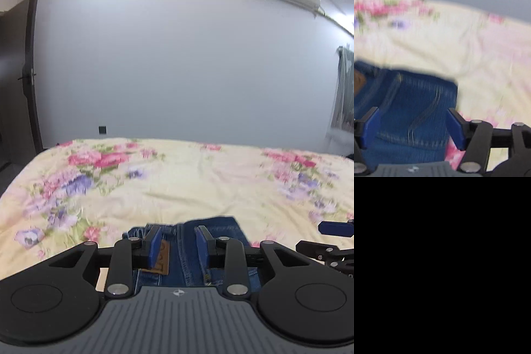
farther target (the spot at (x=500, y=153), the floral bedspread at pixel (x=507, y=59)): the floral bedspread at pixel (x=507, y=59)
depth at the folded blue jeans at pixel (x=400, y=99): 34.6 centimetres
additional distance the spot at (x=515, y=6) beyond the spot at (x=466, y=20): 89.9 centimetres
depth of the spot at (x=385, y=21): 63.8 centimetres
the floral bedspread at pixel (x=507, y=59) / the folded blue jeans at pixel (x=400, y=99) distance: 32.8 centimetres
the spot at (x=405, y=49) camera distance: 51.7 centimetres
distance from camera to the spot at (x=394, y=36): 55.8 centimetres
